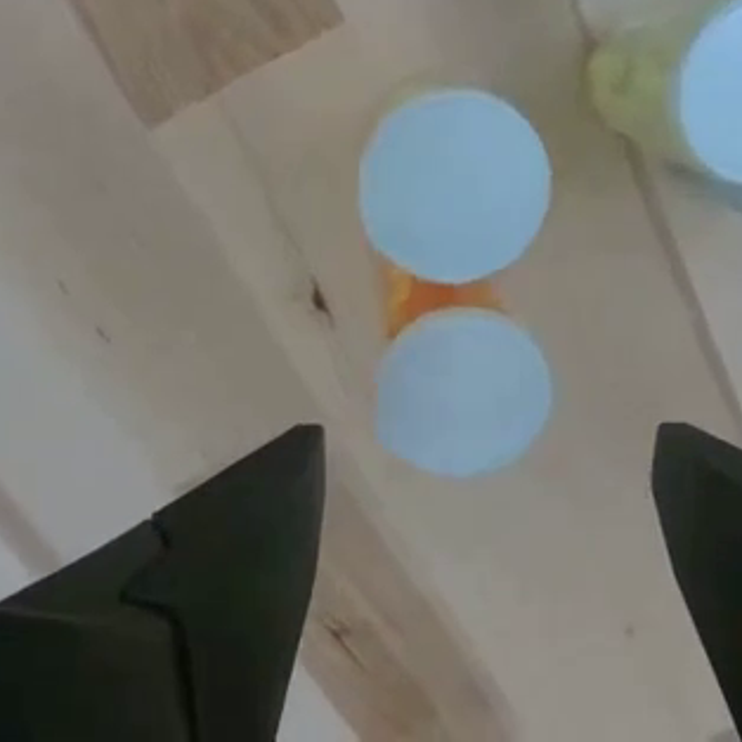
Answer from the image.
Estimate the camera's range to the white cap at <454, 171>. Measure in cm. Round it. Answer: Approx. 10 cm
Tell me if the white cap at <454, 171> would slide into a 1 cm opening without touching the sides. True or false? Answer: False
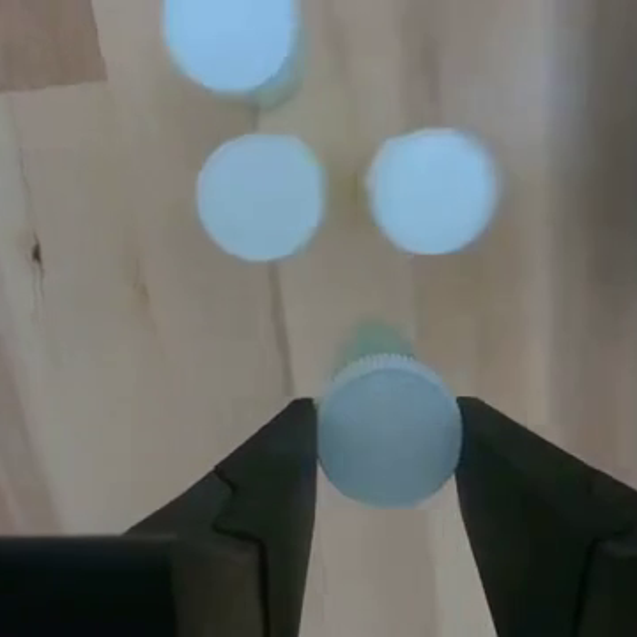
Estimate the camera's range to the white cap at <432, 176>. Measure in cm. Round it. Answer: Approx. 12 cm
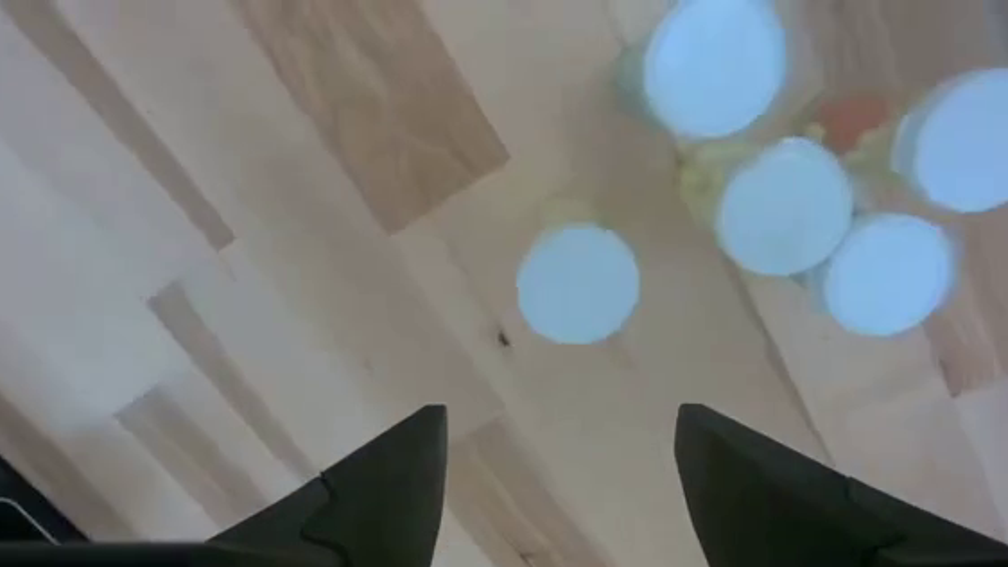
Estimate the camera's range to the white cap at <580, 279>. Measure in cm. Round it. Answer: Approx. 13 cm
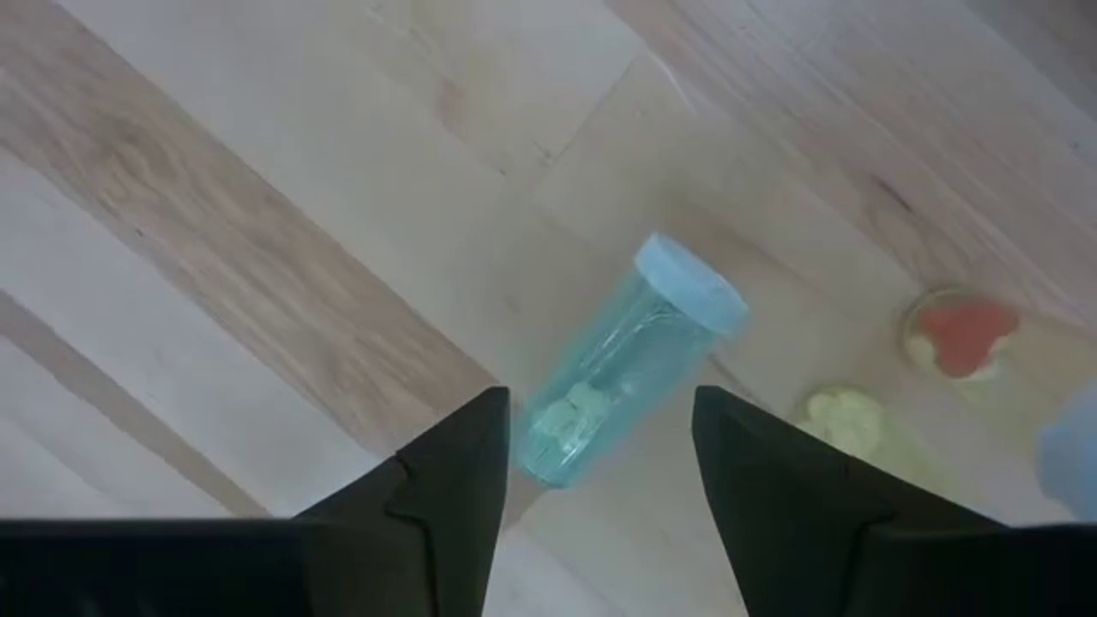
Estimate the camera's range to the white cap at <672, 268>. Measure in cm. Round it. Answer: Approx. 13 cm
